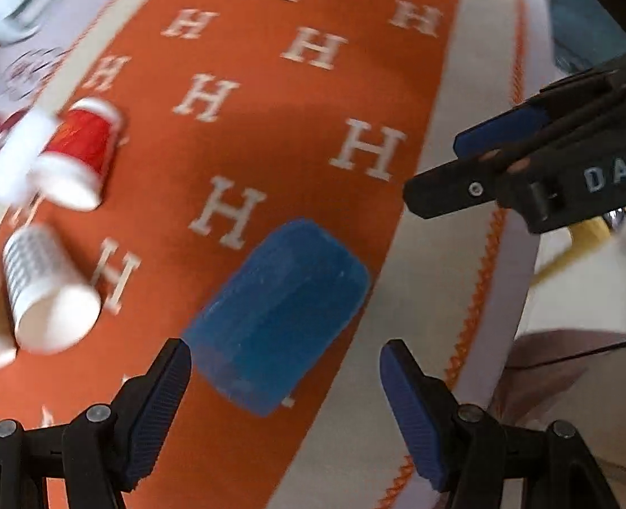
Euclidean distance the translucent blue plastic cup located at column 278, row 316 to the surface at column 512, row 126	16.2 cm
the orange H-patterned cloth located at column 329, row 82 observed depth	27.4 cm
camera-nearest of the translucent blue plastic cup located at column 278, row 316 and the surface at column 175, row 121	the translucent blue plastic cup located at column 278, row 316
the surface at column 512, row 126 camera depth	14.6 cm
